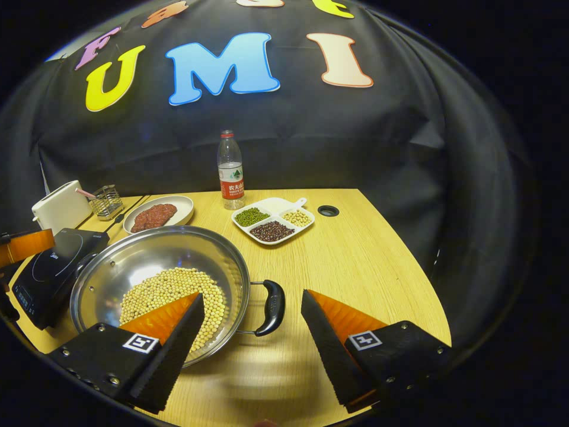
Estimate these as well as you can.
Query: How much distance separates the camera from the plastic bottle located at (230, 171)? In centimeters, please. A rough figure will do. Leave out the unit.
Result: 43
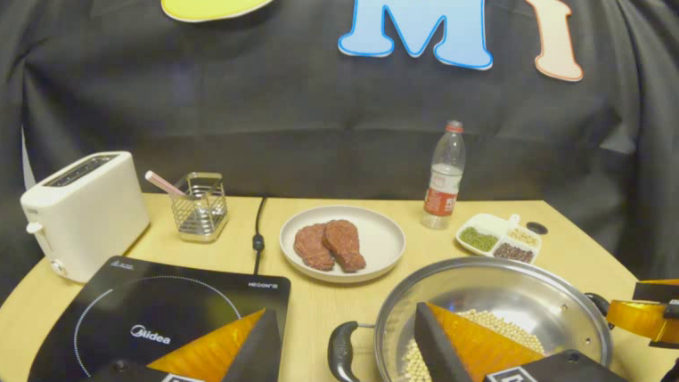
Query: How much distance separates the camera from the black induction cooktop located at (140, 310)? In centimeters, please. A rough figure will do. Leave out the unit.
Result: 25
